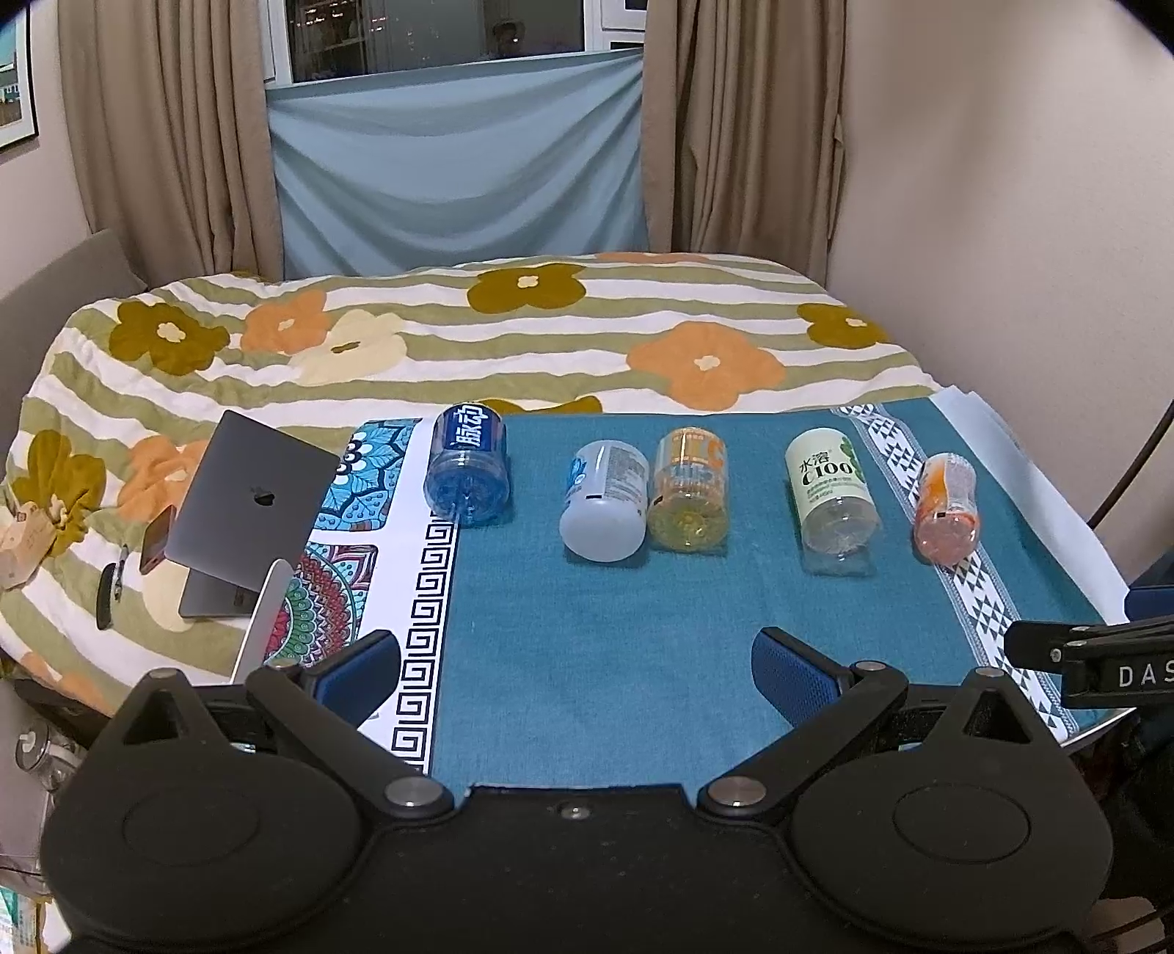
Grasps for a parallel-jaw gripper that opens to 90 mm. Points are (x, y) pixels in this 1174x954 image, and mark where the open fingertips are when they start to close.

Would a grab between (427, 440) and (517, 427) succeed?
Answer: Yes

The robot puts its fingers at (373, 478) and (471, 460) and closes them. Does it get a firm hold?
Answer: No

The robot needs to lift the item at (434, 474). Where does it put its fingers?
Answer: [[423, 468], [519, 457]]

